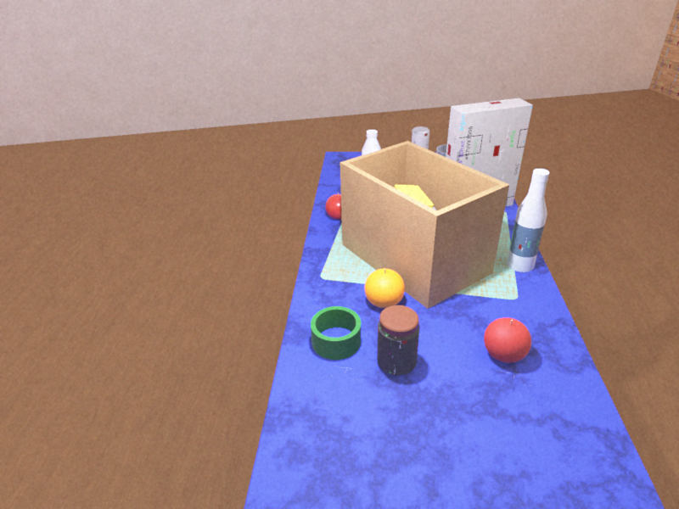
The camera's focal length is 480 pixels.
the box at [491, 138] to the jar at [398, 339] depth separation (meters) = 0.40
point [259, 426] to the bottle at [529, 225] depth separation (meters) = 0.60
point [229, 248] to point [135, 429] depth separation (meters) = 0.89
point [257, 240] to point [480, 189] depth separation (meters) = 1.56
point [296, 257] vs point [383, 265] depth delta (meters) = 1.35
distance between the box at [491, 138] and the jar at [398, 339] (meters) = 0.65
